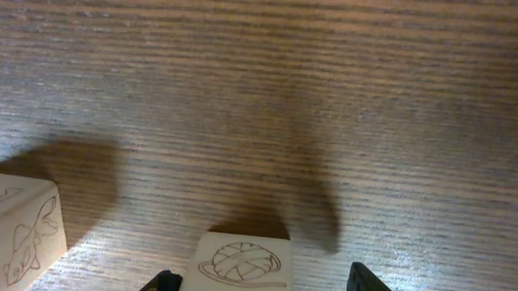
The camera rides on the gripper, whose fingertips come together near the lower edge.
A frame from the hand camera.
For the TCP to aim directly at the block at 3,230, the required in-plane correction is 7 cm left and 2 cm up.
